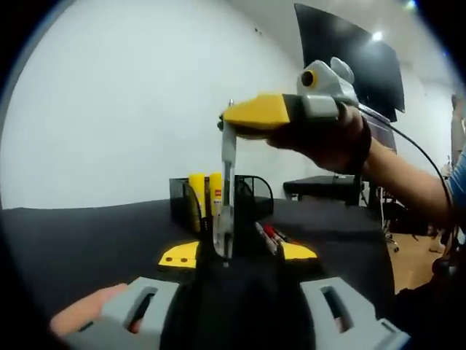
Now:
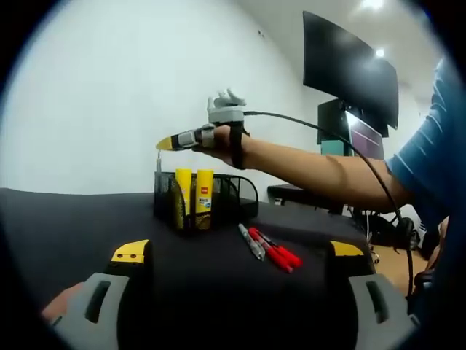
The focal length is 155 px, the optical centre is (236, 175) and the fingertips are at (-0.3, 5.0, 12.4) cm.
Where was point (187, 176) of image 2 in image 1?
[200, 180]
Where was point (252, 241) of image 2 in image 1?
[267, 238]
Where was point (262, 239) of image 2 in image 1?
[277, 236]
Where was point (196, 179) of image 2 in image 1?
[209, 182]
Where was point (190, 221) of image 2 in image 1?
[206, 223]
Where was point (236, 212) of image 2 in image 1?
[251, 211]
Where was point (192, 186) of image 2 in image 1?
[206, 189]
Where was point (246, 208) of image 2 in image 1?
[260, 206]
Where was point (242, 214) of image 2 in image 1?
[258, 212]
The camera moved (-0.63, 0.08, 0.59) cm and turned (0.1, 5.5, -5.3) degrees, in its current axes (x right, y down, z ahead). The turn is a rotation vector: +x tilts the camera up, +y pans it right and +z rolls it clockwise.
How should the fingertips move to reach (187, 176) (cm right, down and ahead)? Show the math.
Same point in image 1: (200, 180)
Lens distortion: small
With the camera's turn undone = (200, 180) rotated by (-0.1, -5.5, 5.3) degrees = (184, 176)
Disparity in x = 184 - 187 = -3 px, too small to triangulate
Depth ≈ 26.1 cm
Right of the camera ≈ -8.6 cm
Down from the camera ≈ 0.1 cm
Offset = (right, down, depth) - fingertips = (-8.6, 0.1, 26.1) - (-0.3, 5.0, 12.4) = (-8.3, -4.9, 13.7) cm
Would closing now pinch that exact spot? no
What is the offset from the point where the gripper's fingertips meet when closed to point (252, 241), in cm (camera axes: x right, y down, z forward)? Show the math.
Same point in image 1: (267, 238)
Lens distortion: small
With the camera's turn undone = (267, 238) rotated by (-0.1, -5.5, 5.3) degrees = (246, 239)
Disparity in x = 246 - 252 = -6 px, too small to triangulate
Depth ≈ 22.4 cm
Right of the camera ≈ 2.4 cm
Down from the camera ≈ 10.2 cm
Offset = (right, down, depth) - fingertips = (2.4, 10.2, 22.4) - (-0.3, 5.0, 12.4) = (2.7, 5.2, 10.0) cm
Would closing now pinch that exact spot? no
